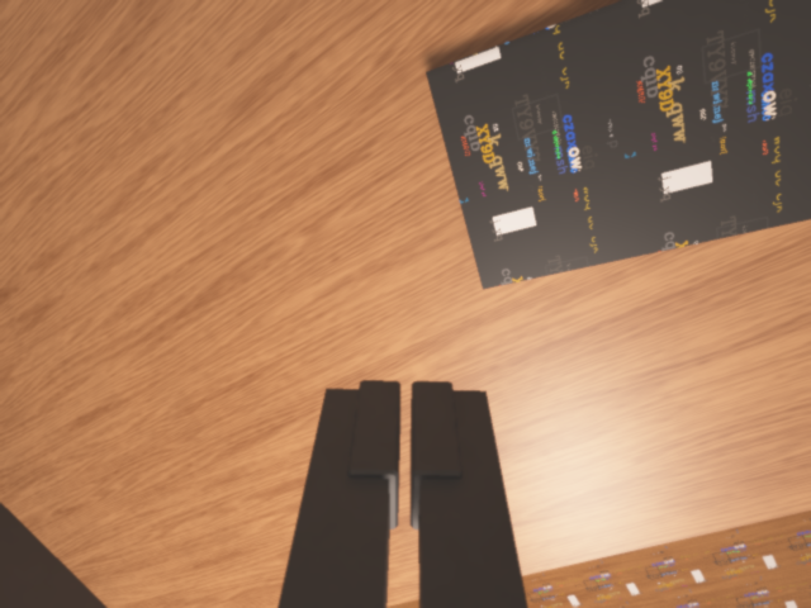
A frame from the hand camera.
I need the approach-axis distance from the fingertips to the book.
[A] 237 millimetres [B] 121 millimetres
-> A
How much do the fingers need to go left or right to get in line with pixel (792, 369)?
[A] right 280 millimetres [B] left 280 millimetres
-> A
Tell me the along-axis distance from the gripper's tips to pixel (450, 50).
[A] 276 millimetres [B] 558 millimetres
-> A
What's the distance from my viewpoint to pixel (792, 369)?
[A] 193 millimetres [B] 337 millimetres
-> B
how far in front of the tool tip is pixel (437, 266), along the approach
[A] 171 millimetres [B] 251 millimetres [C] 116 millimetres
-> B
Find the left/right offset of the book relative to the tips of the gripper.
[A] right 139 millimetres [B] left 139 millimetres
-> A
